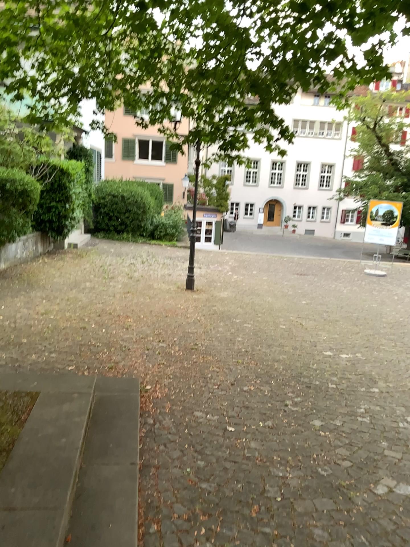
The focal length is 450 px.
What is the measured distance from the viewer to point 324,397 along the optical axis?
4090mm

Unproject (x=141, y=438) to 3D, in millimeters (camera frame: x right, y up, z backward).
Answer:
(-451, -1154, -3162)

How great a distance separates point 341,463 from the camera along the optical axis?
299 cm

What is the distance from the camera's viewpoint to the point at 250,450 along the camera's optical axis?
308cm

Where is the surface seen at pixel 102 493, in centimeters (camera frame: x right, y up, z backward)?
(-54, -115, -236)

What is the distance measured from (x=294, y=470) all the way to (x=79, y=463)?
1.33 m

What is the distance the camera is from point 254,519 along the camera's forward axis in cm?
239

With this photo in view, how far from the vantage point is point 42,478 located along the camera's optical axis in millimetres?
2199

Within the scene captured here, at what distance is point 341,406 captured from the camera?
12.9ft

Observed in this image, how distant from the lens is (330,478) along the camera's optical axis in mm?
2809

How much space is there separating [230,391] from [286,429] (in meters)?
0.79

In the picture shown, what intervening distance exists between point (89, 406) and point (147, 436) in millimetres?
472

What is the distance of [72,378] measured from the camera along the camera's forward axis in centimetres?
340

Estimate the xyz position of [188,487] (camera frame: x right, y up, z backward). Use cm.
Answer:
(-10, -124, -263)

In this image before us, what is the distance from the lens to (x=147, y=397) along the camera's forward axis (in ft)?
12.5
